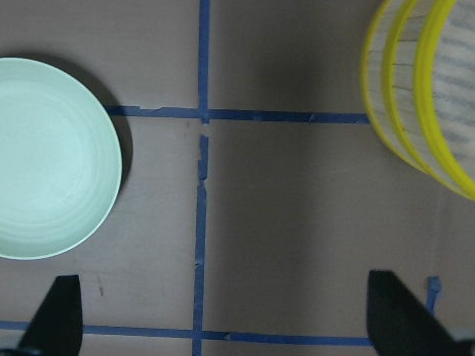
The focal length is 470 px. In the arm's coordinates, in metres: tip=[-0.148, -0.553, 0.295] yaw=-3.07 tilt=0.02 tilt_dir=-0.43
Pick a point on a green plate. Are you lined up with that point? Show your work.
Green plate: at (18, 154)
Where the gripper would land: (203, 142)
Offset right in the image ≈ -0.187 m
Offset up in the image ≈ -0.008 m
Image right, in the arm's axes = (cos(yaw), sin(yaw)) = (cos(-3.07), sin(-3.07)) = (-0.997, -0.072)
Image up, in the arm's axes = (-sin(yaw), cos(yaw)) = (0.072, -0.997)
Move = offset right · image right + offset up · image up = -0.187 · (-0.997, -0.072) + (-0.008) · (0.072, -0.997) = (0.186, 0.021) m
Target = tip + move = (-0.148, -0.553) + (0.186, 0.021) = (0.038, -0.532) m
Length of the move = √(0.186² + 0.021²) = 0.187 m
Lined up (within 0.02 m)? 0.187 ≥ 0.02, so no
